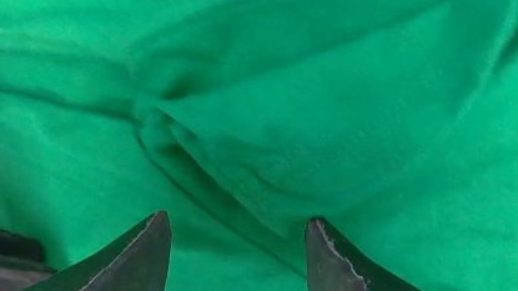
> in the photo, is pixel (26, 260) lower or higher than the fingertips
Lower.
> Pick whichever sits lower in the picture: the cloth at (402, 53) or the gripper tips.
The gripper tips.
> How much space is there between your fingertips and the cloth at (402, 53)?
Approximately 2.8 inches.
